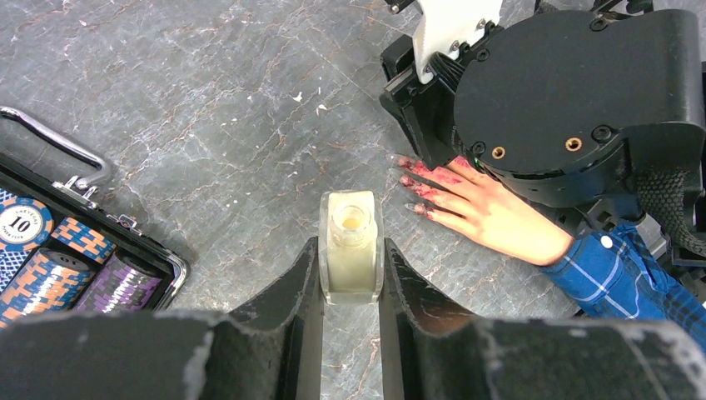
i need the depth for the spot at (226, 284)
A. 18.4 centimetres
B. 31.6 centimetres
B. 31.6 centimetres
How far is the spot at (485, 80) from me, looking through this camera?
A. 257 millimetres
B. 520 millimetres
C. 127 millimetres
C. 127 millimetres
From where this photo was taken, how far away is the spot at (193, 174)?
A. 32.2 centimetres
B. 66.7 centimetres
A. 32.2 centimetres
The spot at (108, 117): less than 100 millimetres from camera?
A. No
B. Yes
A. No
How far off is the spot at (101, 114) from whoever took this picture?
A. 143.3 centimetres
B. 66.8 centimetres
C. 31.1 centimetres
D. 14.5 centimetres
C. 31.1 centimetres
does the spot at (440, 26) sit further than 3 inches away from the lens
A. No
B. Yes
B. Yes
